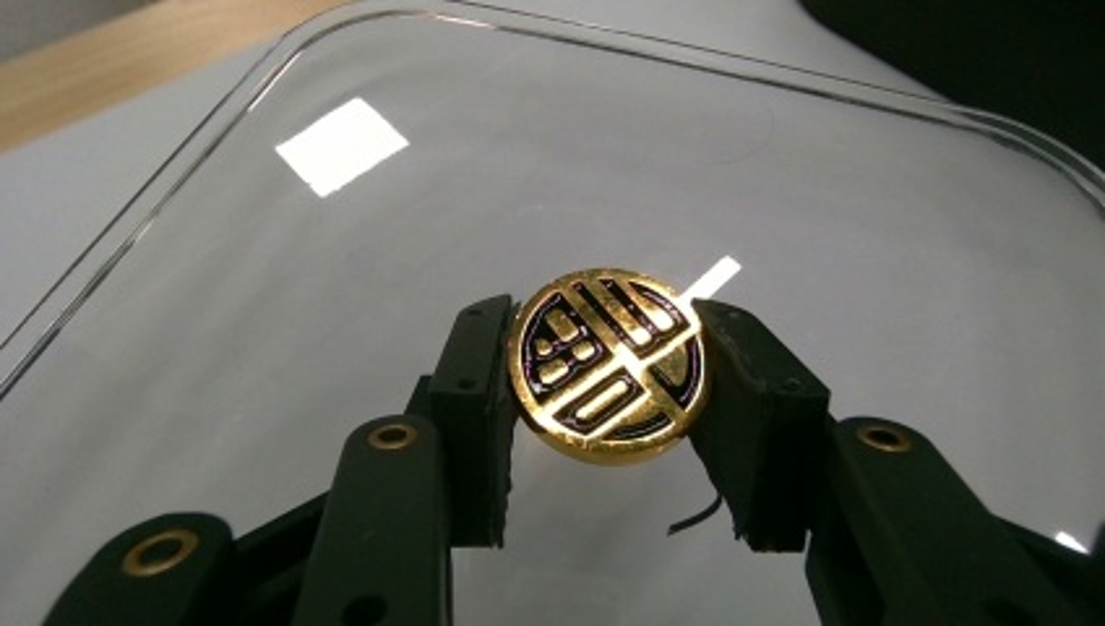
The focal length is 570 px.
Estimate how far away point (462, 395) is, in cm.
7.5
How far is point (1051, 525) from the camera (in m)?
0.186
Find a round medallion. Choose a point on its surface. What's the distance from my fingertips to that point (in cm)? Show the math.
Where the fingertips would meet: at (600, 350), depth ≈ 11.4 cm
Round medallion: at (608, 366), depth ≈ 9.2 cm
Ahead = object depth - fingertip depth = 9.2 - 11.4 = -2.2 cm
Right of the fingertips ≈ -0.1 cm
Down from the fingertips ≈ 0.1 cm
Distance = sqrt(ahead^2 + right^2 + down^2) = sqrt((-2.2)^2 + (-0.1)^2 + 0.1^2) = 2.2 cm
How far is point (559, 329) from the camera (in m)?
0.095
